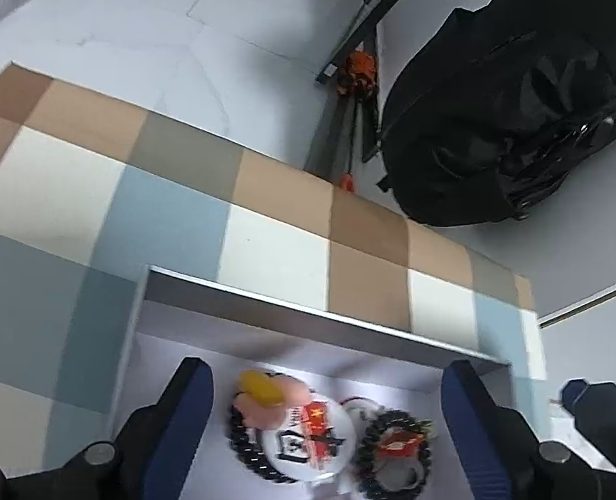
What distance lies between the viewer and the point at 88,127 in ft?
0.677

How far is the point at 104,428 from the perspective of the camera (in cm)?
14.9

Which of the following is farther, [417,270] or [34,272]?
[417,270]

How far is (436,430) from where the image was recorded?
0.223 m

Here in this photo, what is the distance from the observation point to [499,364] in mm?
196

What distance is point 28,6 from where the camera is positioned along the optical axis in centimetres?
70.2

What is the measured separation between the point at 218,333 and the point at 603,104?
1.309 ft

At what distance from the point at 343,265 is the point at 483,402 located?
171 millimetres

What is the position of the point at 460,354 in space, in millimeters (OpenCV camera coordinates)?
(71, 49, 187)

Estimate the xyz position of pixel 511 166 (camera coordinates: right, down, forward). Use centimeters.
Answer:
(22.4, -9.3, 43.0)

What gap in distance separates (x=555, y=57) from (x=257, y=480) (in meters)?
0.430

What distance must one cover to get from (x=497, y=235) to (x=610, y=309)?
0.190 m

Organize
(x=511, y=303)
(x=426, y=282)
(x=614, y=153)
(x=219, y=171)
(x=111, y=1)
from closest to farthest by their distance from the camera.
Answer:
(x=219, y=171)
(x=426, y=282)
(x=511, y=303)
(x=614, y=153)
(x=111, y=1)

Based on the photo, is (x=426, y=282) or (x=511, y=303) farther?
(x=511, y=303)

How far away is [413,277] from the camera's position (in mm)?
282

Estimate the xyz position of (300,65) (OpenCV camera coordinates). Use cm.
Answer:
(-2.3, -49.6, 107.9)

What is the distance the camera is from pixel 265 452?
17.0 centimetres

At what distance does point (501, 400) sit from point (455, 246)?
15.1 cm

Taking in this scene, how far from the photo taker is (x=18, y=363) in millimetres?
141

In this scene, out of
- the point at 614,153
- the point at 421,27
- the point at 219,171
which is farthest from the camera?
the point at 421,27

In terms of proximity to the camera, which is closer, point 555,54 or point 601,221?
point 555,54

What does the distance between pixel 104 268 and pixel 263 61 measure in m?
0.958

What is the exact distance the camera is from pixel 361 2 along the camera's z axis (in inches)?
59.67
